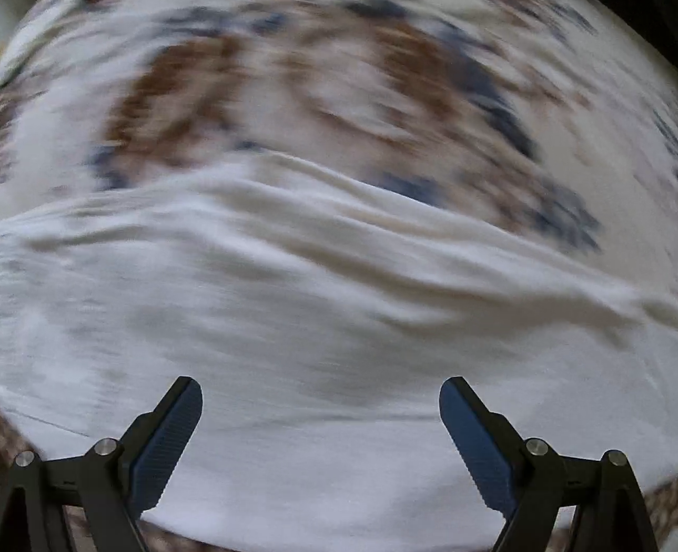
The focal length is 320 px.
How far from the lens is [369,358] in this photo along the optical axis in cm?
16.9

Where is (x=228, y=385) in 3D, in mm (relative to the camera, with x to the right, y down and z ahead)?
(-63, 63, 169)

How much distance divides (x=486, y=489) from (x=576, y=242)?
0.580ft

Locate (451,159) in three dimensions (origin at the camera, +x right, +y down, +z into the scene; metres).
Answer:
(0.072, -0.073, 0.187)

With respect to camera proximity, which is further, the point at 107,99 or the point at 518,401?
the point at 107,99

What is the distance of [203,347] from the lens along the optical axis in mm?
172

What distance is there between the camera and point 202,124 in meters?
0.205

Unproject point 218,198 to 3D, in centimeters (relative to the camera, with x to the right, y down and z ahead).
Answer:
(-7.7, -5.0, 19.5)

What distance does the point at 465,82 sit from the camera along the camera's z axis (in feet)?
0.640

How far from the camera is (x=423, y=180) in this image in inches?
7.34

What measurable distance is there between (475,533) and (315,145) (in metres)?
0.283

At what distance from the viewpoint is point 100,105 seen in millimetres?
221

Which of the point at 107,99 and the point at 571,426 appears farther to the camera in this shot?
the point at 107,99

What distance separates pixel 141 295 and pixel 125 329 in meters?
0.026

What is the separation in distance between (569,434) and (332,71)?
30.1 centimetres

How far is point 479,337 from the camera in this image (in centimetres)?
16.8

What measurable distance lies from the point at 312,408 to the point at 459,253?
0.395ft

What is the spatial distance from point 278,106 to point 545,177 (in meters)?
0.191

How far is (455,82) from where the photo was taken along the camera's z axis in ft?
0.642

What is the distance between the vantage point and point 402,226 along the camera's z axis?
18.2 cm
